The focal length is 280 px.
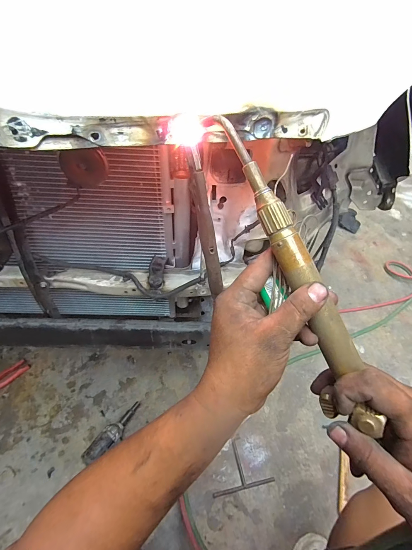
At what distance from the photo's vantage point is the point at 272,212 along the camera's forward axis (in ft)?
0.817

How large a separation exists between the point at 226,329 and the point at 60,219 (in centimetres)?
48.4

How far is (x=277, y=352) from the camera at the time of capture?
0.216 meters

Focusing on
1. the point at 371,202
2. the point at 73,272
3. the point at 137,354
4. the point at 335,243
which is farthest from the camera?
the point at 335,243

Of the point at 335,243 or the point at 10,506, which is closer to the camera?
the point at 10,506

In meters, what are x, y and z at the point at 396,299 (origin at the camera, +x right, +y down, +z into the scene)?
(0.857, 0.109, 1.239)

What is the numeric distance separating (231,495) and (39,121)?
0.934 m

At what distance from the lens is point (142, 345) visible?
2.299ft

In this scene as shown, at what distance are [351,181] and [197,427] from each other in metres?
0.662

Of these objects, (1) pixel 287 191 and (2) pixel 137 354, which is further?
(2) pixel 137 354

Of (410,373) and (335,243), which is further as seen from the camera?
(335,243)

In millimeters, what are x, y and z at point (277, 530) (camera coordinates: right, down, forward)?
(190, 676, 726)

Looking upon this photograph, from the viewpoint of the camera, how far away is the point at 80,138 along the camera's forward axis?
0.295m

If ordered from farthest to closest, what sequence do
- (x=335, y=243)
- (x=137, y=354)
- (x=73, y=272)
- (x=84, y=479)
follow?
(x=335, y=243)
(x=137, y=354)
(x=73, y=272)
(x=84, y=479)

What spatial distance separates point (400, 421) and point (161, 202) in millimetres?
476

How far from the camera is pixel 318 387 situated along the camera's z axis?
287mm

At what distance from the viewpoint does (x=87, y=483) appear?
254mm

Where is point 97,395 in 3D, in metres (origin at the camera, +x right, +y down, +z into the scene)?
(-0.361, 0.398, 0.914)

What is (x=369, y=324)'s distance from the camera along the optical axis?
115.0 cm

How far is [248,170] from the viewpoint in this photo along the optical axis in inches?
10.16

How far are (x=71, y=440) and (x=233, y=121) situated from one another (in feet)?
3.084

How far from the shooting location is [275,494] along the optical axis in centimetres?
77.6

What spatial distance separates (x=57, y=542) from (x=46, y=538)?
0.53 inches
